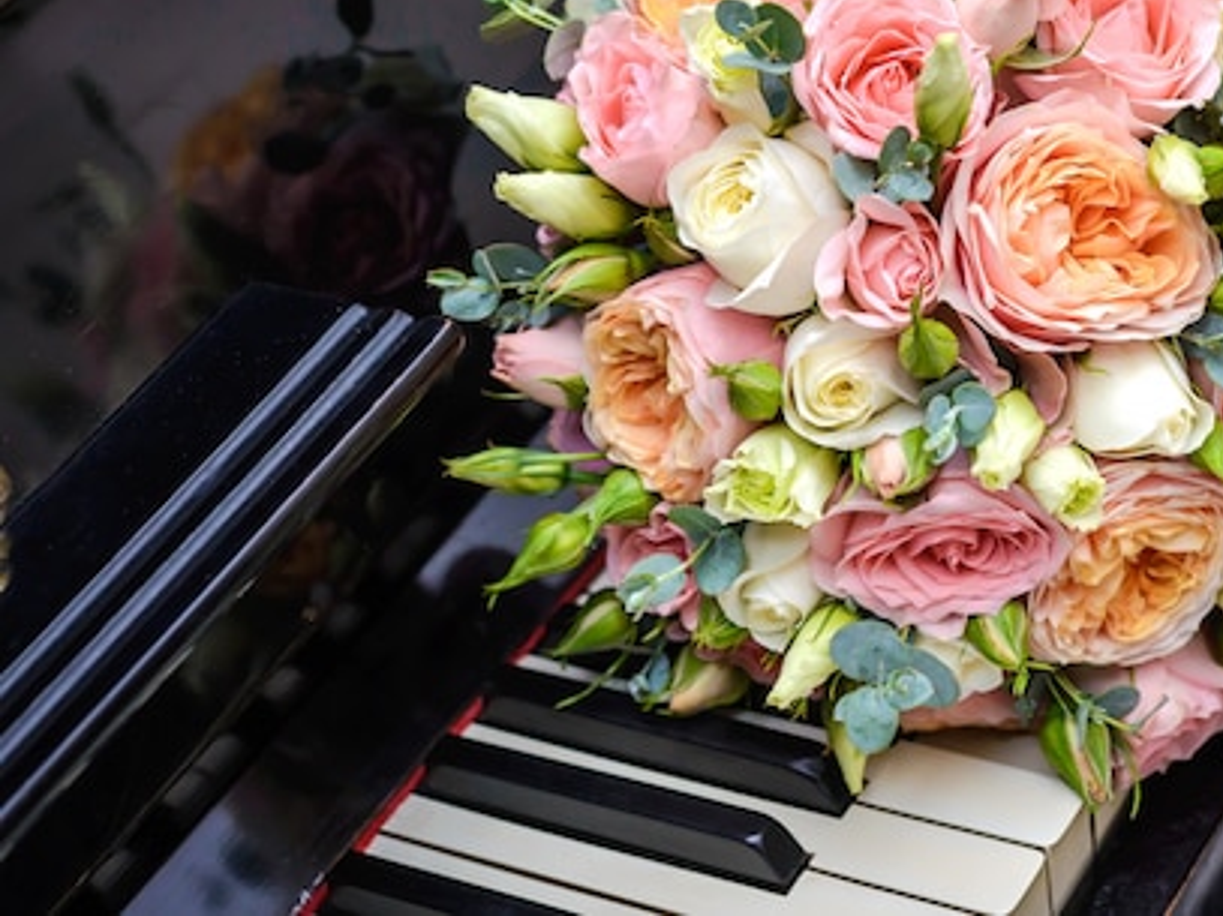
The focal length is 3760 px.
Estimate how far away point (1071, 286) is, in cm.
83.9
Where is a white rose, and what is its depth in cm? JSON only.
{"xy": [758, 214], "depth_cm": 83.7}
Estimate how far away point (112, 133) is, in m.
0.863
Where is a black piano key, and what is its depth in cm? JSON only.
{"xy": [614, 812], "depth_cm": 87.2}
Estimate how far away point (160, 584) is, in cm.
78.6
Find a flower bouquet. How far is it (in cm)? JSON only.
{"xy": [966, 295], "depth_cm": 84.1}
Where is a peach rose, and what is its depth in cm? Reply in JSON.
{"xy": [1071, 232], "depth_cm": 84.5}
